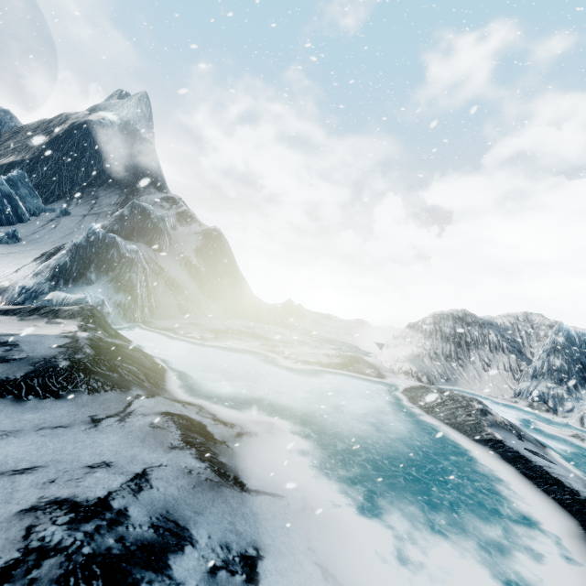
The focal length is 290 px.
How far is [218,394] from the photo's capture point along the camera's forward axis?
9492mm

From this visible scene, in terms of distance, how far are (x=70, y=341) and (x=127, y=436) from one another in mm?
5011

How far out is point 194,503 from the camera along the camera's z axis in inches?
153

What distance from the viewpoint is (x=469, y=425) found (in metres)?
9.61

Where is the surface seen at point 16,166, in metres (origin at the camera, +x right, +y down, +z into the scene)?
(-30.86, -14.17, 32.75)

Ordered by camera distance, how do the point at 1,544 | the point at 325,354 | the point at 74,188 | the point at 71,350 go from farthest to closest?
the point at 74,188
the point at 325,354
the point at 71,350
the point at 1,544

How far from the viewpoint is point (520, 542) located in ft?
16.2

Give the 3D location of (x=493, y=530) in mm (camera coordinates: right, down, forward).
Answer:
(3545, 4191, 5168)

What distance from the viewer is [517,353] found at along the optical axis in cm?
2045

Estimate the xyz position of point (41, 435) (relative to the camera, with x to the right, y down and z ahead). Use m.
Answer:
(-4.11, 2.33, 4.80)

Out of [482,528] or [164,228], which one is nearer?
[482,528]

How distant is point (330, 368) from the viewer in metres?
15.9

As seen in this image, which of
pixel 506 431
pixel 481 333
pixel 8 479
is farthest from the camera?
pixel 481 333

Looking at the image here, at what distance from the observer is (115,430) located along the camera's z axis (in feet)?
17.0

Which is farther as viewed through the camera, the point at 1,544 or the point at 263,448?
the point at 263,448

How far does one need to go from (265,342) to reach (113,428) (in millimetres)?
14815

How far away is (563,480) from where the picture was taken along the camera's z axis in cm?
675

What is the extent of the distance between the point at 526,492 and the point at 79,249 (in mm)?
24574

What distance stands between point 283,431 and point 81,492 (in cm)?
438

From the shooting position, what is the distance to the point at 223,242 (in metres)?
35.4

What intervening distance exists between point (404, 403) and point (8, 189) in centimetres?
3849

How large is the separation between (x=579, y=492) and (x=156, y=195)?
144 ft

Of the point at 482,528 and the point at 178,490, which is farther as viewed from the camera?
the point at 482,528
